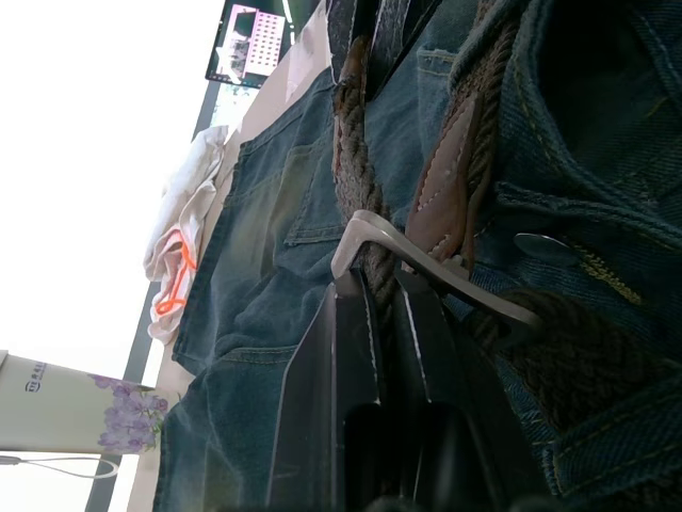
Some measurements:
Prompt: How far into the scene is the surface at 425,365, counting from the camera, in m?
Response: The surface at 425,365 sits about 0.061m away.

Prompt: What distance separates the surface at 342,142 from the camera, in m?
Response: That's 0.104m.

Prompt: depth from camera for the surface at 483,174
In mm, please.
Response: Looks like 95mm.

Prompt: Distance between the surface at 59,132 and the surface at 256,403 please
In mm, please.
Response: I'd say 825mm.

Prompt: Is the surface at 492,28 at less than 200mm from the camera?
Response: yes

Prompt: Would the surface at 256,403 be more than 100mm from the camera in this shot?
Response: yes

